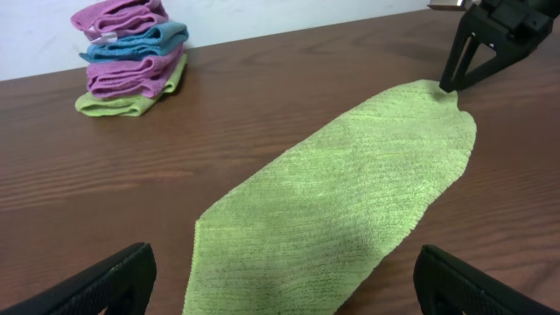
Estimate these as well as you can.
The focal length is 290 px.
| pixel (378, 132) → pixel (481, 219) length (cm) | 13.1 |
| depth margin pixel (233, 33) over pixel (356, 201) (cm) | 31.5 |
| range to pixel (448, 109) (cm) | 35.4 |
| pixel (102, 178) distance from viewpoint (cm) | 32.4 |
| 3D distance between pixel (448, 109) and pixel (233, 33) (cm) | 43.0 |
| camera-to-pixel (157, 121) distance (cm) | 39.7 |
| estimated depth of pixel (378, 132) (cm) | 32.6 |
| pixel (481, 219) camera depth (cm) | 25.0 |
